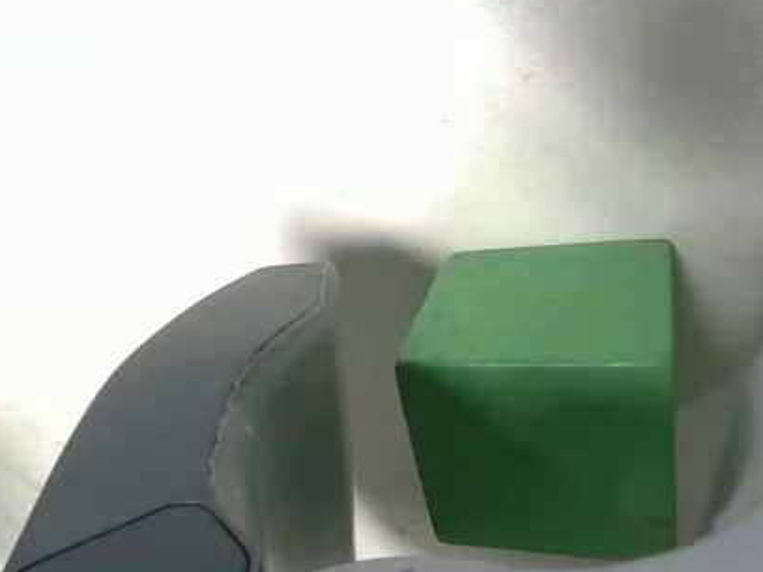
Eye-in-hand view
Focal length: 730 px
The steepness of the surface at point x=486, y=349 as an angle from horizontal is 86 deg.
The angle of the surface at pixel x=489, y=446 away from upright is 88 deg.
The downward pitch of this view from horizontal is 56 deg.
